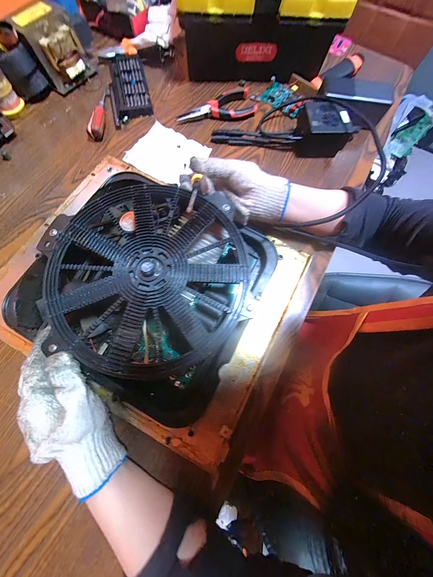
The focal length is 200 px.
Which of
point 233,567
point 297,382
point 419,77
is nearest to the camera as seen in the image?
point 233,567

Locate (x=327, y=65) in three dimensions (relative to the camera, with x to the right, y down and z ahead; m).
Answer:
(0.251, -0.506, 0.460)

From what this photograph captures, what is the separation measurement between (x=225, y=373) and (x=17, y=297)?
278 millimetres

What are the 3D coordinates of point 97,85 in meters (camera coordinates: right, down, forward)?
(-0.242, -0.414, 0.413)

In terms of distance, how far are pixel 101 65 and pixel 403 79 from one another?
64.5 centimetres

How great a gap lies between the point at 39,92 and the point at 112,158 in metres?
0.197

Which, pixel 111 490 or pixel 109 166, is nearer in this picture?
pixel 111 490

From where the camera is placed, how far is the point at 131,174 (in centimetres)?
33.0

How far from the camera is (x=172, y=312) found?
0.229 meters

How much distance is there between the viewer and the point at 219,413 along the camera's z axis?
0.861ft

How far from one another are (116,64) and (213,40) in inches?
8.13

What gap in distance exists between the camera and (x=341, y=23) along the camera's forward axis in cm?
34.1

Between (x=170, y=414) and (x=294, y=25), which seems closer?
(x=170, y=414)

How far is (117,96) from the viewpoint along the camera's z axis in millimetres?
393

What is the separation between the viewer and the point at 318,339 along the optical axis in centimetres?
31.8

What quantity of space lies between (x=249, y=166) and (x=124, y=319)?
27.4 cm

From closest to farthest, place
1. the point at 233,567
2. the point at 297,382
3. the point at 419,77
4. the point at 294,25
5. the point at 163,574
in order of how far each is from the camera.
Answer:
the point at 163,574 → the point at 233,567 → the point at 297,382 → the point at 294,25 → the point at 419,77

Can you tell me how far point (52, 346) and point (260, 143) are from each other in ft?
1.493

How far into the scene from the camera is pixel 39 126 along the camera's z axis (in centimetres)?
37.6

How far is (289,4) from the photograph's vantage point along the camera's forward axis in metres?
0.322

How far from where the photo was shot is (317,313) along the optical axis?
315 millimetres

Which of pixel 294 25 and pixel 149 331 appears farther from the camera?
pixel 294 25

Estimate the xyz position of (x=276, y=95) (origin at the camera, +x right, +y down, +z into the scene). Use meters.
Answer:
(0.124, -0.398, 0.418)
